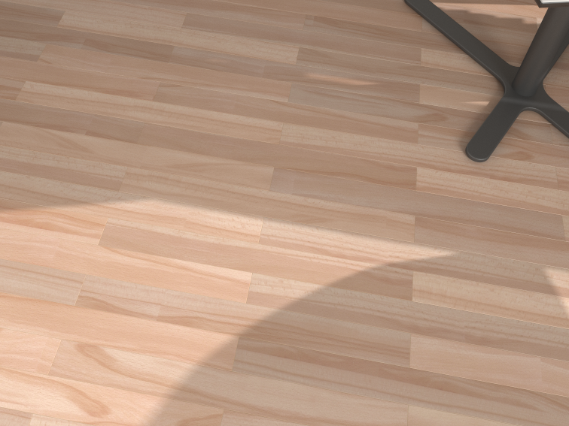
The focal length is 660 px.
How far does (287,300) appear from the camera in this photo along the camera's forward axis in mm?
1730

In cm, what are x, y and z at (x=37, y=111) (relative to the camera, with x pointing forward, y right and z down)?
(199, -76, -31)

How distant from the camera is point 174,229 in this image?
181 centimetres

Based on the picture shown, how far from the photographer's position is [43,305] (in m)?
1.68

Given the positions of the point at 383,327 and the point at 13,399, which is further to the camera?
the point at 383,327

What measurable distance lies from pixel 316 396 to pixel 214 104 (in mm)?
922

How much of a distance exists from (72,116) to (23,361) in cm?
74

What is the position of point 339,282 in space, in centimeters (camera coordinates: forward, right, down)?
(176, 14, 18)

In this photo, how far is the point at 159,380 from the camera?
1.61 metres

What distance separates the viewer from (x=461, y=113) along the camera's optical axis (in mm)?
2093

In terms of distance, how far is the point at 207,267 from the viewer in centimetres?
176

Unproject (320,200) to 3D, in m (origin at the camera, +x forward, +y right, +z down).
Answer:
(1.89, 0.10, -0.04)

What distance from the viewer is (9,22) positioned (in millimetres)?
2186

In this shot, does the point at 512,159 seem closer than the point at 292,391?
No

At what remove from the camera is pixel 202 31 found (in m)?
2.22

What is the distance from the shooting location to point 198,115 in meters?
2.02

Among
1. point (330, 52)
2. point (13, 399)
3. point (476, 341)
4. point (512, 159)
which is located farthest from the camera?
point (330, 52)

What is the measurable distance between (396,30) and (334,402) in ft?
4.25

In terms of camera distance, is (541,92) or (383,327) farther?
(541,92)

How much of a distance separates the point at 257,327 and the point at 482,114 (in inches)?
39.5

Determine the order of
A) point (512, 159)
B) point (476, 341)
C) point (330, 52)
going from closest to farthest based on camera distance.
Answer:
point (476, 341)
point (512, 159)
point (330, 52)

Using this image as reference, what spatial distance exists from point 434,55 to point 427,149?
1.37ft

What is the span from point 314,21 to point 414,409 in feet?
4.33
